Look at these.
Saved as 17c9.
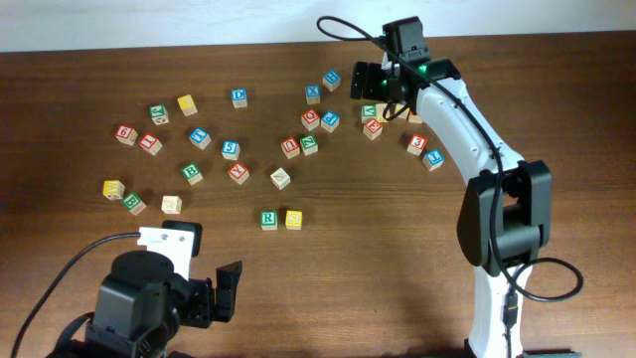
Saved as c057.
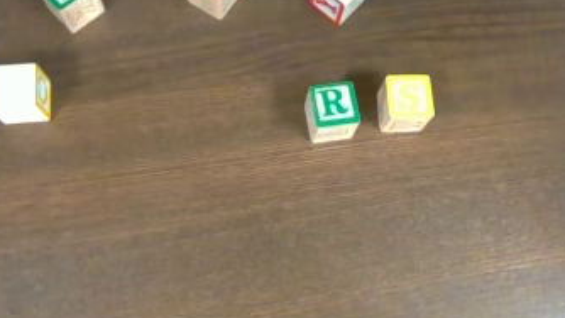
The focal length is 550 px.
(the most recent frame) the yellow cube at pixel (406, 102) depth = 0.364 m
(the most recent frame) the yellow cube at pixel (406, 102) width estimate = 0.037 m
